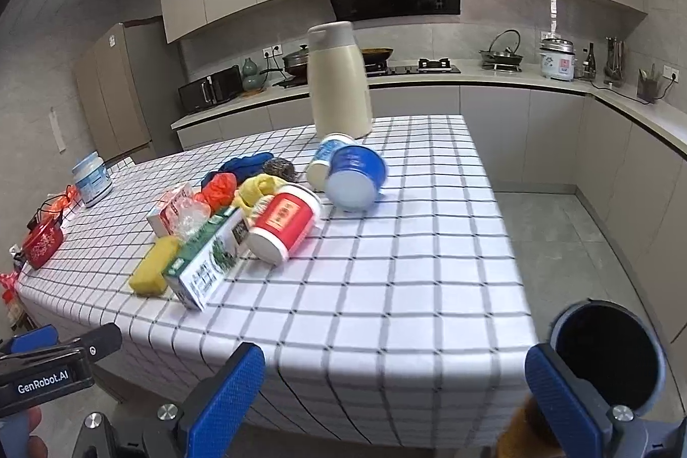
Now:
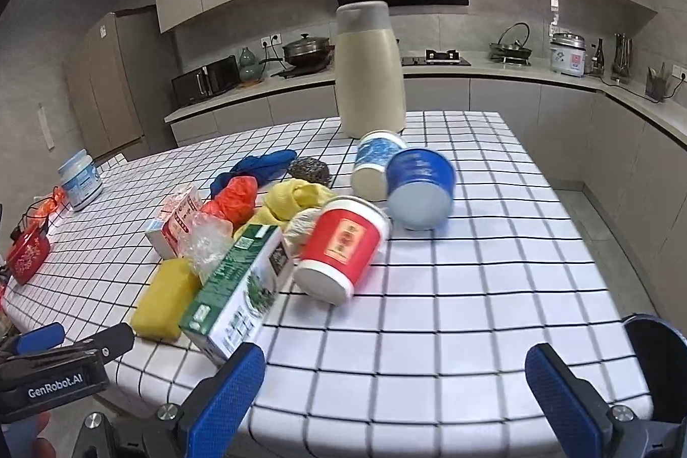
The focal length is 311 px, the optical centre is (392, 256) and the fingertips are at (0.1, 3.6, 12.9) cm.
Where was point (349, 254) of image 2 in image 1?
[284, 223]
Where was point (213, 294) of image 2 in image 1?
[187, 252]
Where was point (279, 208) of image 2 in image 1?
[248, 196]
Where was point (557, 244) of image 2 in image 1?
[473, 220]
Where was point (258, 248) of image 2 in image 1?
[224, 222]
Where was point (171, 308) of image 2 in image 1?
[160, 268]
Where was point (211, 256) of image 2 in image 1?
[192, 229]
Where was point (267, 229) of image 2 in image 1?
[233, 209]
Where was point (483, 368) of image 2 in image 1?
[375, 311]
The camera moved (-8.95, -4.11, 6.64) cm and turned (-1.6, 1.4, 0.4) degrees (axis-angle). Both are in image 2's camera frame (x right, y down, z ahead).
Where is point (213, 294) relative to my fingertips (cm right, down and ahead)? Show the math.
Same point in image 1: (187, 252)
Lens distortion: too large to triangulate
Depth by eye ≈ 22.1 cm
Right of the camera ≈ -14.5 cm
Down from the camera ≈ 3.1 cm
Offset = (right, down, depth) − fingertips = (-14.5, 3.1, 22.1) − (0.1, 3.6, 12.9) = (-14.6, -0.5, 9.2) cm
Between the fingers? no
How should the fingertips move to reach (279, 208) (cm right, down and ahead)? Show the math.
Same point in image 1: (248, 196)
Lens distortion: too large to triangulate
Depth by eye ≈ 33.6 cm
Right of the camera ≈ -12.8 cm
Down from the camera ≈ -5.5 cm
Offset = (right, down, depth) − fingertips = (-12.8, -5.5, 33.6) − (0.1, 3.6, 12.9) = (-12.9, -9.1, 20.7) cm
Between the fingers? no
